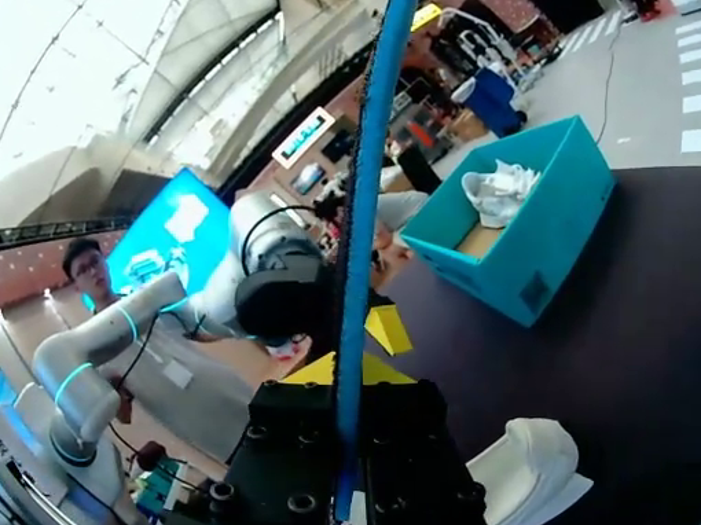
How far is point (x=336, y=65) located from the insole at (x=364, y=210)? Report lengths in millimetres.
about 7765 mm
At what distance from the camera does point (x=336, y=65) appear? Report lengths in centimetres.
about 605.6 cm
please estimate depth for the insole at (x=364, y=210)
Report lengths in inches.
about 2.6 in
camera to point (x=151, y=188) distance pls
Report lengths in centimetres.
about 512.0 cm
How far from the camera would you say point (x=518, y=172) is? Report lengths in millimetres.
about 437 mm
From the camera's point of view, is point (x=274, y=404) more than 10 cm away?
no
